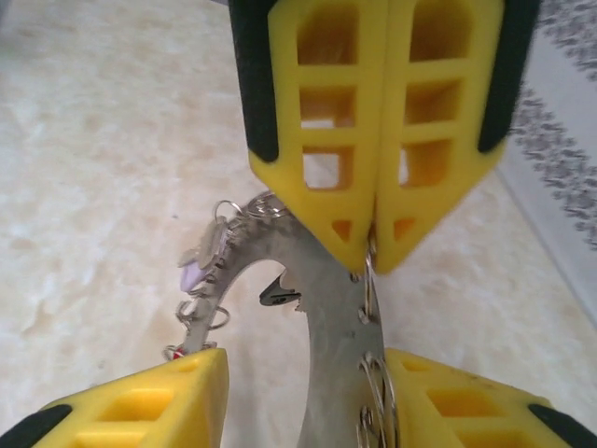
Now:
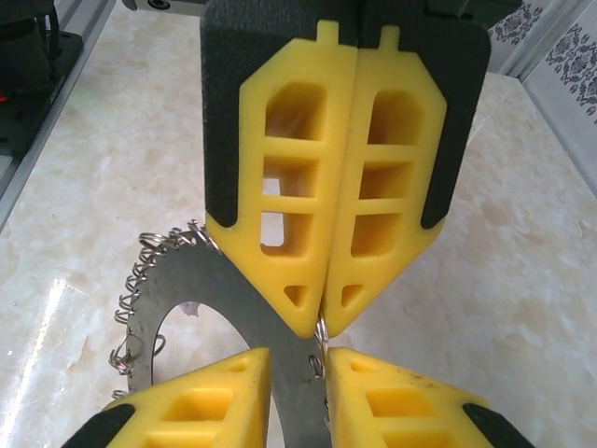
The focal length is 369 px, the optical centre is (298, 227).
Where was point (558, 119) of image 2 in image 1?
hidden
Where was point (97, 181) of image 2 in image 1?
[32, 147]
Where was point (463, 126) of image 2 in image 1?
moved
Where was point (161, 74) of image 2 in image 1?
[92, 40]
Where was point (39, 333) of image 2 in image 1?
out of view
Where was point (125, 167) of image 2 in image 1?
[63, 133]
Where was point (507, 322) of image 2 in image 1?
[433, 270]
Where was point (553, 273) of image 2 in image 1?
[466, 230]
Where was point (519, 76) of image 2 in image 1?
hidden
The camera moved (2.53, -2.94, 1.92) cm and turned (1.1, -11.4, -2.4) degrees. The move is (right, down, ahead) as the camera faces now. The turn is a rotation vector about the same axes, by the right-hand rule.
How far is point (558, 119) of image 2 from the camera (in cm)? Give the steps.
In image 1: hidden, so can't triangulate
Depth: about 65.1 cm
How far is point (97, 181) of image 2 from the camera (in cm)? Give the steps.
In image 1: (32, 147)
Lens distortion: small
With the camera's turn undone = (32, 147) rotated by (-1.1, 11.4, 2.4) degrees = (134, 154)
Disparity in x = 134 - 97 = 37 px
Pixels from centre = 134 - 298 = -164 px
Depth = (focal length * move right - pixels from centre * move ahead) / disparity = (369 * 2.53 - (-164) * 1.92) / 37 = (933.57 - (-314.88)) / 37 = 1248.45 / 37 = 33.7 cm
